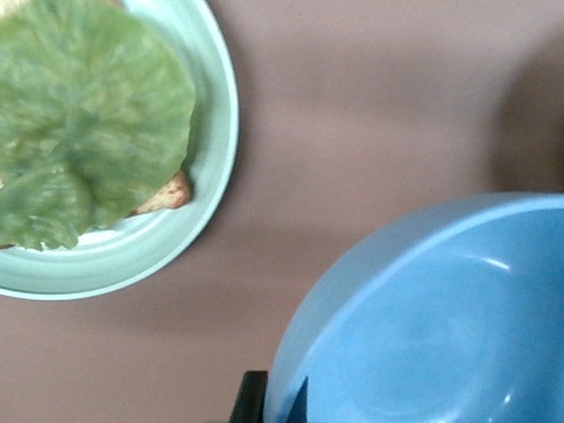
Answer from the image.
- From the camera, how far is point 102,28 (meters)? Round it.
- 0.24 meters
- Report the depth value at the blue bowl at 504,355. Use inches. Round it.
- 8 inches
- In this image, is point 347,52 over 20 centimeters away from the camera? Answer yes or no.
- yes
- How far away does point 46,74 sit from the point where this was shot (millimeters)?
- 247 millimeters
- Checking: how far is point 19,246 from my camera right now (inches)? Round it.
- 11 inches
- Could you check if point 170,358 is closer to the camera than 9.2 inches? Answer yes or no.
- no
